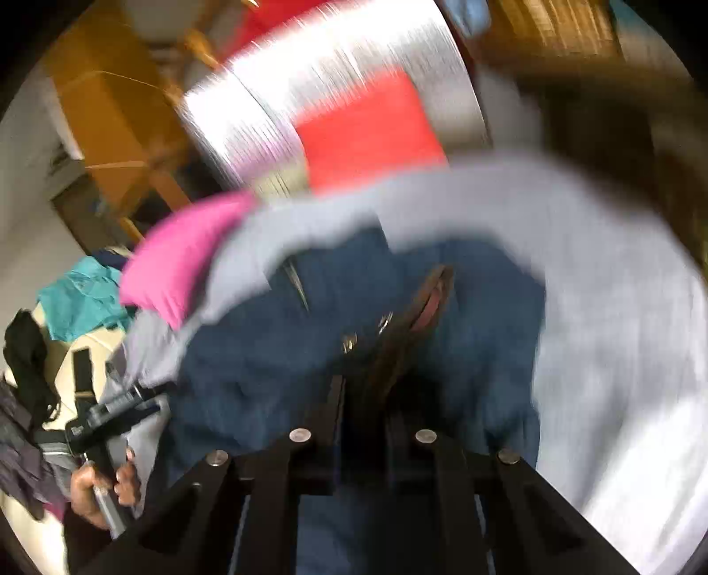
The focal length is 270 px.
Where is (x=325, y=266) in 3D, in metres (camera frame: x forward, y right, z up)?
(0.354, -0.045, 0.057)

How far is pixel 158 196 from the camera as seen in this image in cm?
75.9

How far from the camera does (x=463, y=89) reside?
0.588 metres

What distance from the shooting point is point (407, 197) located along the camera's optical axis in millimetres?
516

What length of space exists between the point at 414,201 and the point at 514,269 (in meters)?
0.323

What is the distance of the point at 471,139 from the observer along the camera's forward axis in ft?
2.378

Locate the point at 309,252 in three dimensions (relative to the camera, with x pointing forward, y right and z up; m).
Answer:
(0.374, -0.069, 0.082)

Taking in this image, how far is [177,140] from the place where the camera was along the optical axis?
754mm

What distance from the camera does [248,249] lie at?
1.992 feet

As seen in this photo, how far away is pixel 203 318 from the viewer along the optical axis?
0.537 meters

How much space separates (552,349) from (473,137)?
2.705 feet

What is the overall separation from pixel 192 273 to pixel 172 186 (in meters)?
0.522

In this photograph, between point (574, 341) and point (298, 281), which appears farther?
point (298, 281)

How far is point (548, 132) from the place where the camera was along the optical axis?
0.614 metres

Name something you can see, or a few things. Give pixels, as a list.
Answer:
- jacket (275, 354)

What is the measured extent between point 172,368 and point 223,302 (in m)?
0.187

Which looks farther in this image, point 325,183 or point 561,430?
point 325,183

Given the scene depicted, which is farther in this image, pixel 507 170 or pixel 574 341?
pixel 507 170
